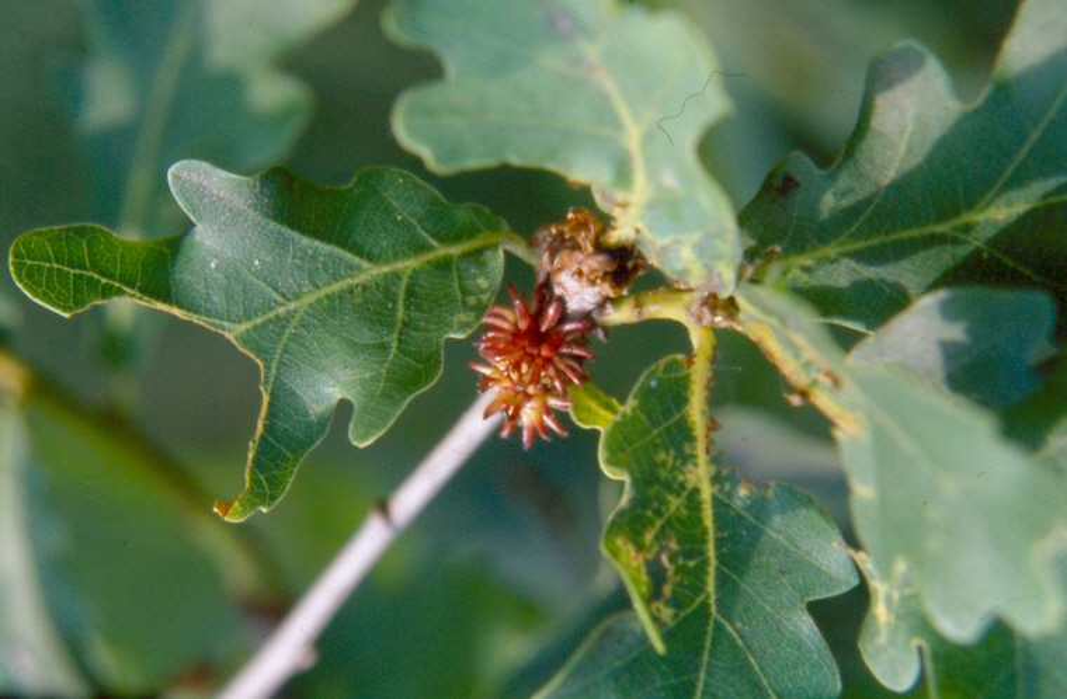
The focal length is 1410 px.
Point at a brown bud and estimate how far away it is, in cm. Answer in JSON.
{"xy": [584, 263], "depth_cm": 17.2}
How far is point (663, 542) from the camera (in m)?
0.172
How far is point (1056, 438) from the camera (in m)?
0.165
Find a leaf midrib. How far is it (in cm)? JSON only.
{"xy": [281, 306], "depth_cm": 17.4}
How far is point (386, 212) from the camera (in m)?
0.176
